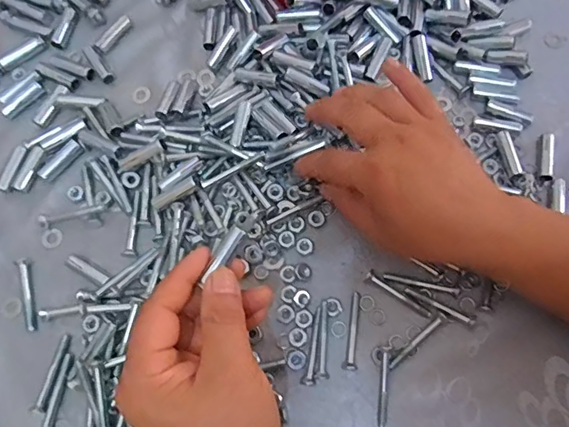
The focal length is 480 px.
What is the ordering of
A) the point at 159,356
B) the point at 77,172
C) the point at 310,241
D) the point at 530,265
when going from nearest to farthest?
the point at 159,356 < the point at 530,265 < the point at 310,241 < the point at 77,172

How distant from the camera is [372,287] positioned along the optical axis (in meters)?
0.35

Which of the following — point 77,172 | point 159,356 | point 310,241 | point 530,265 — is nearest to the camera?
point 159,356

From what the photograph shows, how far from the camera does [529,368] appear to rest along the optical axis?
0.32m

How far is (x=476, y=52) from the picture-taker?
399mm

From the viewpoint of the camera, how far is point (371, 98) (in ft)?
1.11

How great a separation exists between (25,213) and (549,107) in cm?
43.8

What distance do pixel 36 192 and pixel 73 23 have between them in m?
0.16

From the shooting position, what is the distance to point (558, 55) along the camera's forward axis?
40.4 cm

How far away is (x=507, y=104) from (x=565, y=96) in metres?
0.05

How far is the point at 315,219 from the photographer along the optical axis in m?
0.38

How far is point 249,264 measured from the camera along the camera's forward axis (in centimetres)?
37.5

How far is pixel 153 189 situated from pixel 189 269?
5.30 inches

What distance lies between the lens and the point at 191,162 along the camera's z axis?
15.50 inches

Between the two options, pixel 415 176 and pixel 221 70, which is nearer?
pixel 415 176

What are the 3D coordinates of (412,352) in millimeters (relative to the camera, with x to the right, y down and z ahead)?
(93, 101, 334)

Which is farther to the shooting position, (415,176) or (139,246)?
(139,246)

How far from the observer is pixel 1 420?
0.36 m

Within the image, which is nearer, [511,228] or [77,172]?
[511,228]

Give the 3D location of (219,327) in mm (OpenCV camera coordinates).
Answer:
(-33, 62, 262)

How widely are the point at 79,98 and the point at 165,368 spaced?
0.911 feet

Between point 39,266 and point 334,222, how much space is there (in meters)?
0.23

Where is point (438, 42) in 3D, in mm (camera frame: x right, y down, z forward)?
(133, -146, 407)
